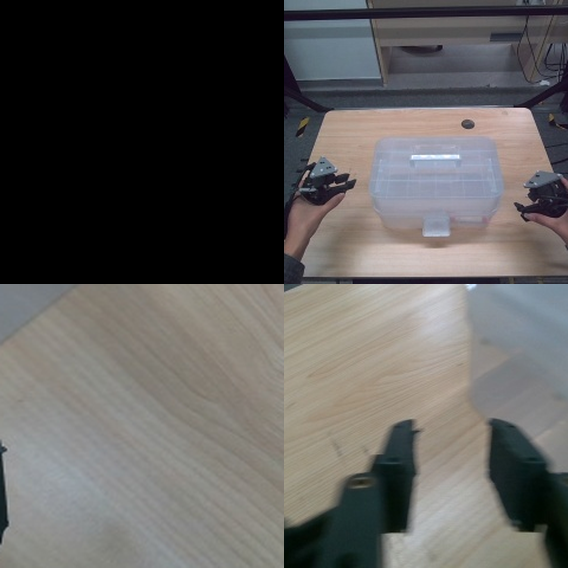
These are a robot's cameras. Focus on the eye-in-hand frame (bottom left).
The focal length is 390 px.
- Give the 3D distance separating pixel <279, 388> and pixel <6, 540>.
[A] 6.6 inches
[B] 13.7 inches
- A
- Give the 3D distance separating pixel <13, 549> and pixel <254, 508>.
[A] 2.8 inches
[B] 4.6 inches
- B
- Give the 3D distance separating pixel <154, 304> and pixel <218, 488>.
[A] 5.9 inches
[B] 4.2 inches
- B
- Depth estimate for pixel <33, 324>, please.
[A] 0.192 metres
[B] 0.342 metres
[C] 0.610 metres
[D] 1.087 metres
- A
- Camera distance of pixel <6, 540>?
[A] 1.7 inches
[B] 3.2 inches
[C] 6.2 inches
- C
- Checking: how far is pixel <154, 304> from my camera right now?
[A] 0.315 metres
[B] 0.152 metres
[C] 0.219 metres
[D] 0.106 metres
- C
